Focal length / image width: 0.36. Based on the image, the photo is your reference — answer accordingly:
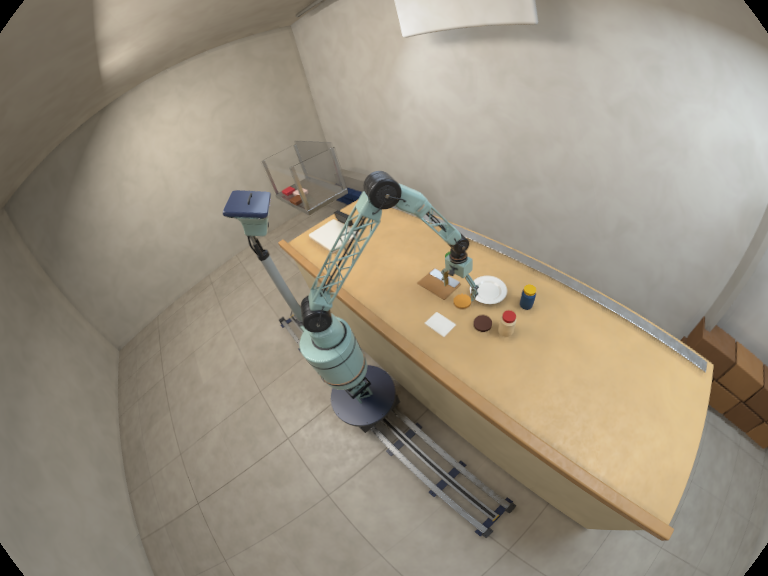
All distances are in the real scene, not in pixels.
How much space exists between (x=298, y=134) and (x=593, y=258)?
452.2cm

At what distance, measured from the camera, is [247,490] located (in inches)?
66.01

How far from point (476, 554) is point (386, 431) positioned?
116.8 cm

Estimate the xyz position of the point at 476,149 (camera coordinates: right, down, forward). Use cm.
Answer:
(91.5, -137.0, 241.1)

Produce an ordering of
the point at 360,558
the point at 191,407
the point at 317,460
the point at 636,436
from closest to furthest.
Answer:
the point at 636,436 → the point at 360,558 → the point at 317,460 → the point at 191,407

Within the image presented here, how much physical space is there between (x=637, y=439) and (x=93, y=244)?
19.014 ft

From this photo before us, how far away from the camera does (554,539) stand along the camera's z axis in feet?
3.423

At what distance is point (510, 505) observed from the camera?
128.8cm

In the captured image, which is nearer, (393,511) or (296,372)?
(393,511)

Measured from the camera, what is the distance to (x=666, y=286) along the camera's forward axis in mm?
1500

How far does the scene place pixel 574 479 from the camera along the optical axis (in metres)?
0.708

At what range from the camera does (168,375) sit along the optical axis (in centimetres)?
268.5

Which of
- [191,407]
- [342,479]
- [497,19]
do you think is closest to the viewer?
[497,19]

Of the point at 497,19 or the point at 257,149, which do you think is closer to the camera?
the point at 497,19

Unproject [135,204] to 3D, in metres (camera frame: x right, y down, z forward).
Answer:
(-3.576, -1.201, 2.734)

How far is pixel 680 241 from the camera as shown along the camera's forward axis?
1234 millimetres

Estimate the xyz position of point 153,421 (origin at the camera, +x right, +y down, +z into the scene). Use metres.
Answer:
(-2.740, 1.587, 2.222)

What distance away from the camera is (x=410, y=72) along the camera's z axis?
2.291 metres

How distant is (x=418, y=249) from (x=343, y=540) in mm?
2167

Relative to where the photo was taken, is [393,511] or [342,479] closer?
[393,511]

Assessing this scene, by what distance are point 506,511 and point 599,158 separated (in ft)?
8.569

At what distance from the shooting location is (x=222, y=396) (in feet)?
7.800

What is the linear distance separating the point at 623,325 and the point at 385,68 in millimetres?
3277
